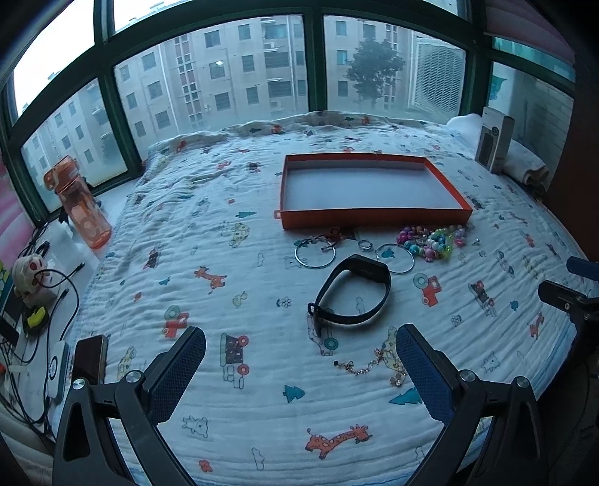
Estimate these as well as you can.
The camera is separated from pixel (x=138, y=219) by 37.1 centimeters.
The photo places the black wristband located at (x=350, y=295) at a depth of 23.9 centimeters.
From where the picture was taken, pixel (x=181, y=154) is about 53.3 centimeters away.
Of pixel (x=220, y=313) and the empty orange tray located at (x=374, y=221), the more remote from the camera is the empty orange tray located at (x=374, y=221).
